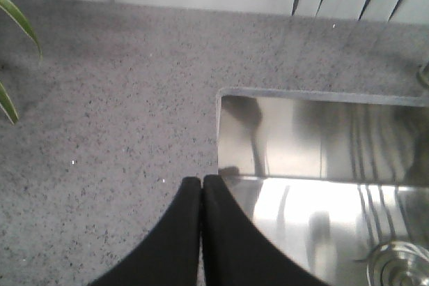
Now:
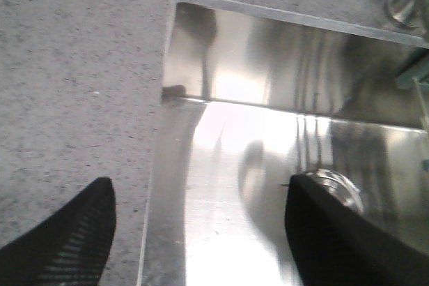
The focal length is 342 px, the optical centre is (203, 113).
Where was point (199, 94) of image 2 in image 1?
[253, 172]
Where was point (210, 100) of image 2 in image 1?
[265, 177]
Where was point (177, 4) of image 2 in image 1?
[222, 97]
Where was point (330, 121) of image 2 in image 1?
[395, 189]
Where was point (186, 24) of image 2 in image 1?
[234, 112]
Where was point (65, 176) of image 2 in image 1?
hidden
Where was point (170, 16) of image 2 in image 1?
[218, 108]
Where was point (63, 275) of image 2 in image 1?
on the gripper
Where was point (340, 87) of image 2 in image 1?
[397, 153]
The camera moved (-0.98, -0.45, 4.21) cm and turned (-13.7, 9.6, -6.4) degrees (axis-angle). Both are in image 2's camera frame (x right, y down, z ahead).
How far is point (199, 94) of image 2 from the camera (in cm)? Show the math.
In image 1: (253, 172)
Lens distortion: small
With the camera's turn undone = (253, 172) rotated by (13.7, -9.6, 6.4) degrees = (193, 91)
Parallax in x = 193 - 199 = -6 px, too small to triangulate
Estimated depth ≈ 52.6 cm
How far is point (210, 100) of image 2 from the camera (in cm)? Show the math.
In image 1: (265, 177)
Lens distortion: small
With the camera's turn undone = (265, 177) rotated by (13.7, -9.6, 6.4) degrees = (204, 97)
Parallax in x = 204 - 210 = -6 px, too small to triangulate
Estimated depth ≈ 54.1 cm
